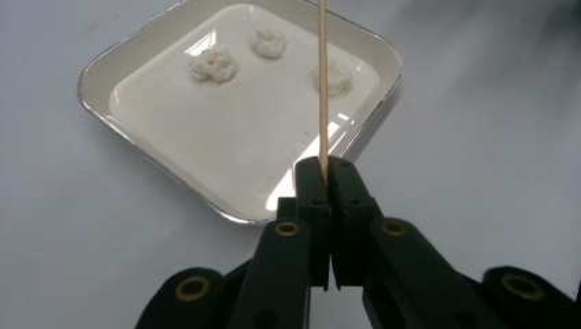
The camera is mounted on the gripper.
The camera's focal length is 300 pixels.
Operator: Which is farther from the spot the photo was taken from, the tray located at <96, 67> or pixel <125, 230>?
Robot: The tray located at <96, 67> is the farther one.
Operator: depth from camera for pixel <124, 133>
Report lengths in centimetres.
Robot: Roughly 16.5 centimetres from the viewpoint.
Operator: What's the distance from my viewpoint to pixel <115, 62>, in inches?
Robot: I'd estimate 7.1 inches.
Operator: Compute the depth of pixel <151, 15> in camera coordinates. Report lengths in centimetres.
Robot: Pixel <151, 15> sits about 22.1 centimetres away.
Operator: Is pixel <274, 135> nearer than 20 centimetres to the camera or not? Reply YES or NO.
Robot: YES
